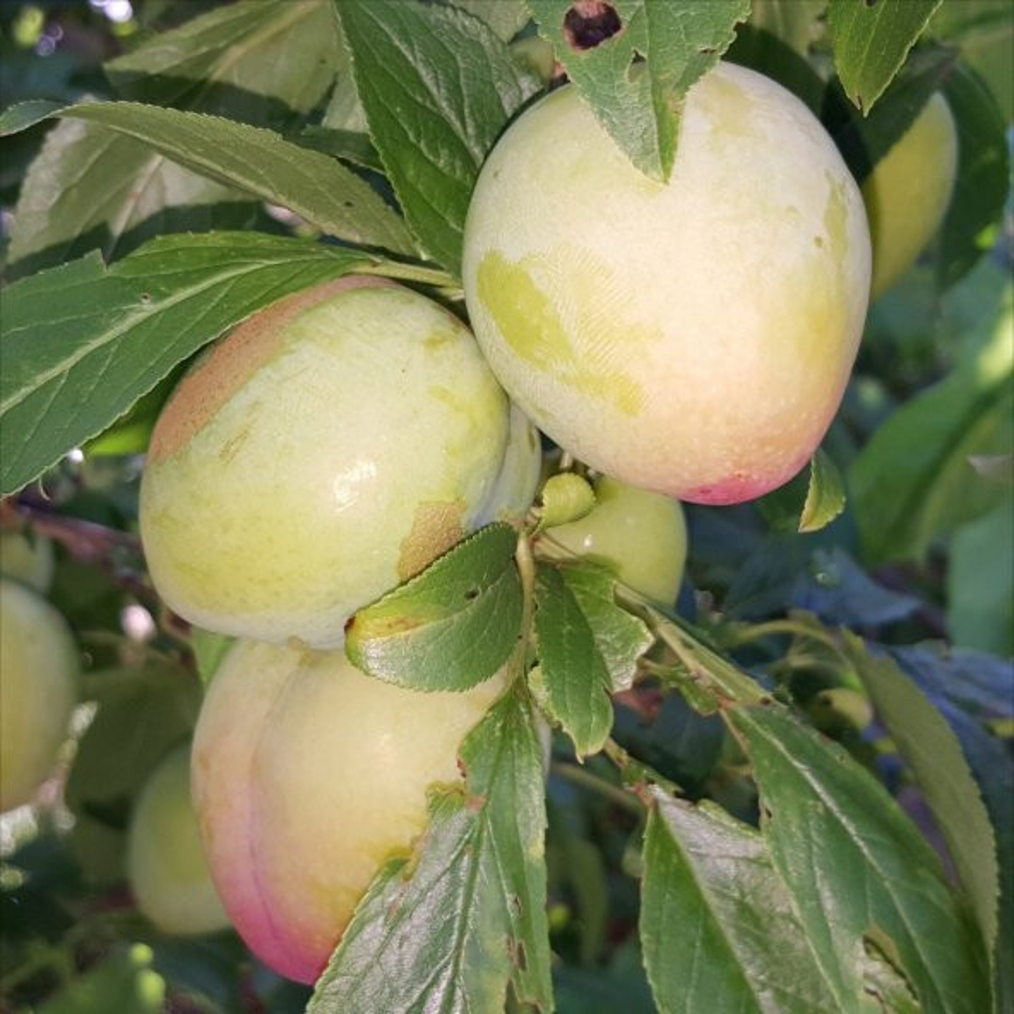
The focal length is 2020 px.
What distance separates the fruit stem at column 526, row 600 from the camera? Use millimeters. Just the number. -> 244
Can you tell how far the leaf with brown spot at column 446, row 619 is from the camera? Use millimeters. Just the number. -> 229
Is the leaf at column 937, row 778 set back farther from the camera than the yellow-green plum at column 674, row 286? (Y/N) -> Y
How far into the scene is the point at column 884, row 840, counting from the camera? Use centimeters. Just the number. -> 25.4
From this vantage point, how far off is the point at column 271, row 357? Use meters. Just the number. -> 0.230
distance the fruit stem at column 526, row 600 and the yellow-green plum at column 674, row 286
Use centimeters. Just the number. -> 5.0
